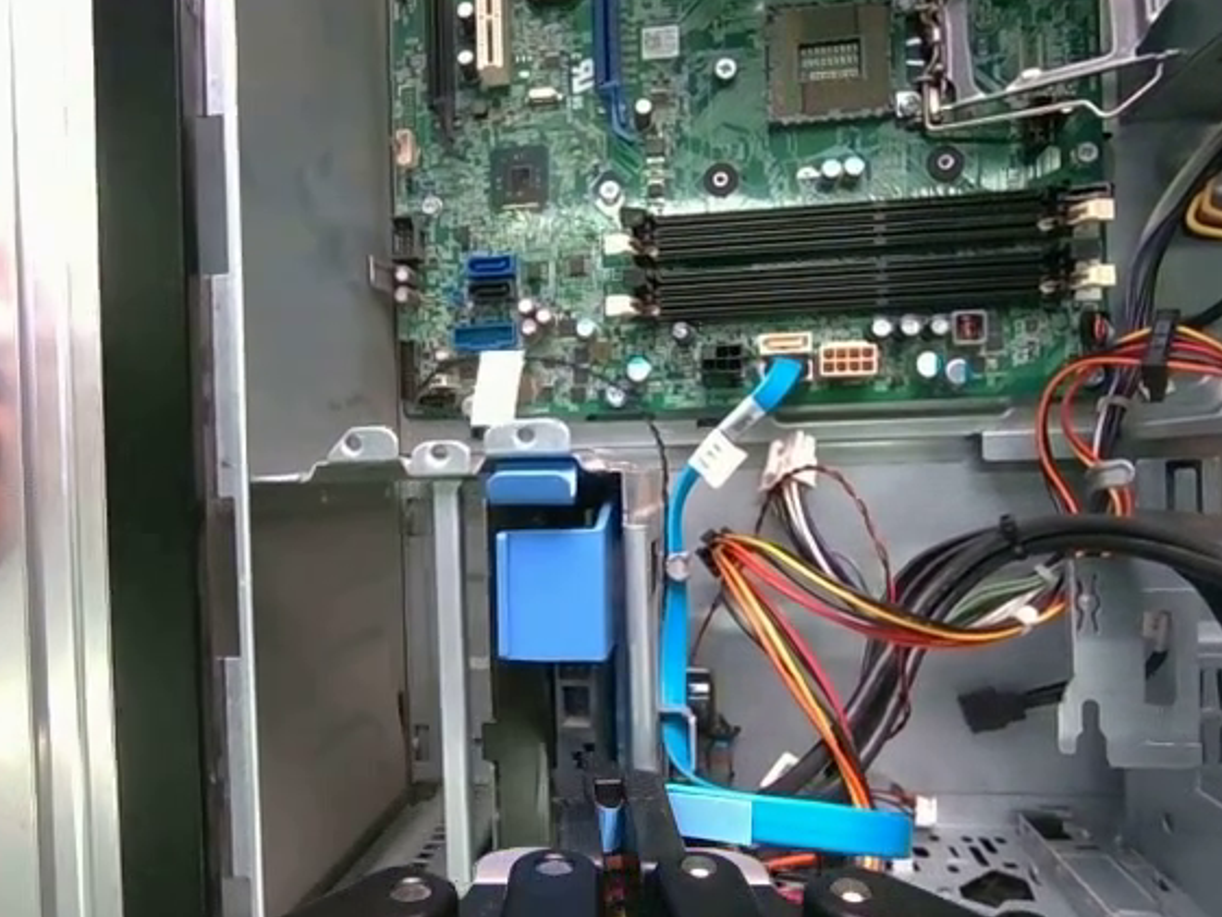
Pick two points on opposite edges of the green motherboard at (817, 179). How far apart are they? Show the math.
Real span ≈ 24.6 cm
Opposite edges: (395, 179), (1103, 179)
Span in the image = 1103 − 395 = 708 px
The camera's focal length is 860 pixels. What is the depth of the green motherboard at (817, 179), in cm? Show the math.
Depth = focal length × real span / span in the image = 860 × 24.6 / 708 = 29.9 cm
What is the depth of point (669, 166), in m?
0.31
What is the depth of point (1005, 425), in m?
0.30
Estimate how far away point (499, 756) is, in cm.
17.8
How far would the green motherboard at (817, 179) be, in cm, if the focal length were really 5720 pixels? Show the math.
Depth = focal length × real span / span in the image = 5720 × 24.6 / 708 = 198.7 cm
